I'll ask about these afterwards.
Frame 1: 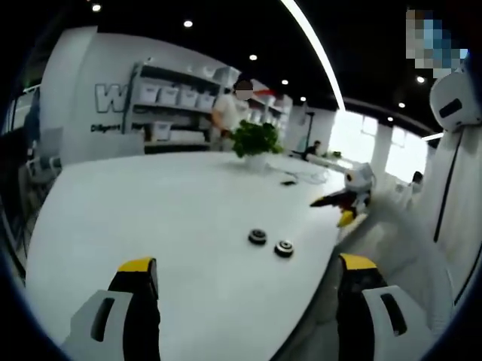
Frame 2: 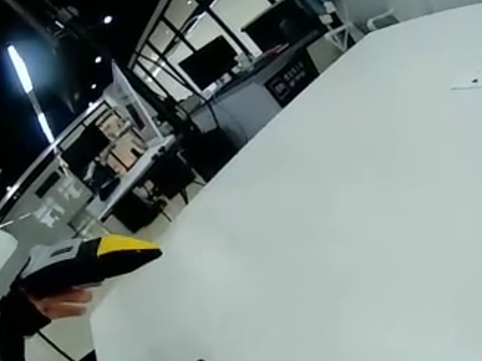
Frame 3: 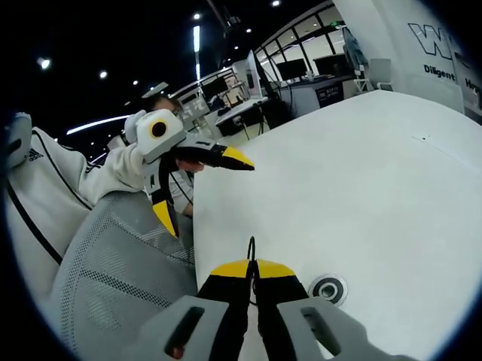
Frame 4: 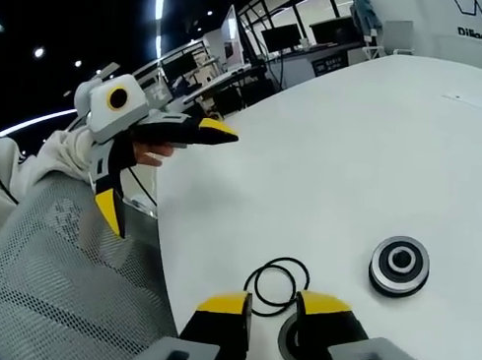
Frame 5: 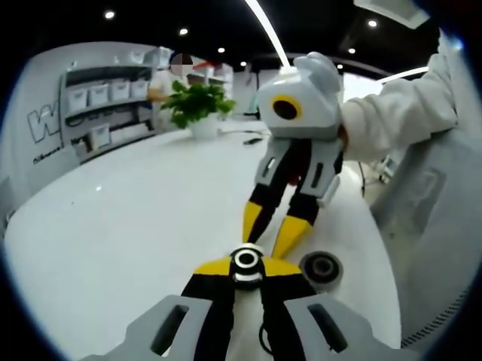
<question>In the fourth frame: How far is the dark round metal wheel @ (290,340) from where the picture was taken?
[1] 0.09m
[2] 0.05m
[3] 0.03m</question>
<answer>1</answer>
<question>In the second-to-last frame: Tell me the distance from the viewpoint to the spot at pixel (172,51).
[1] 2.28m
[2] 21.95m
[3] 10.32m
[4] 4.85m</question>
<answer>4</answer>
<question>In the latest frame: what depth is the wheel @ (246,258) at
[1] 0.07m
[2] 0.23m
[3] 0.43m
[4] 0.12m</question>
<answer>4</answer>
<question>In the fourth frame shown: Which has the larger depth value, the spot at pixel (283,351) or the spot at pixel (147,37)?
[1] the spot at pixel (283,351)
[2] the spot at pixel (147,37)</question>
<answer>2</answer>
